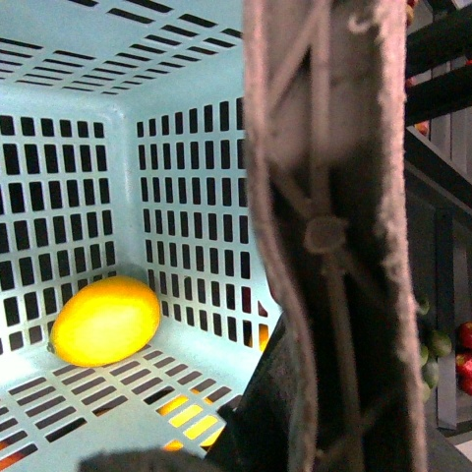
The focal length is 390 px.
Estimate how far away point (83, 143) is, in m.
0.304
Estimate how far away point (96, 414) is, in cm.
25.4
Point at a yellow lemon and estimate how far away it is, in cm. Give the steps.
Pixel: (104, 319)
Edges: (87, 286), (123, 359)
Size in pixels = √((123 − 87)² + (359 − 286)²) = 81 px
Physical size ≈ 6.2 cm
Depth = focal length × physical size ÷ size in pixels = 390 × 6.2 ÷ 81 = 29.9 cm
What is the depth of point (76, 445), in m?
0.229
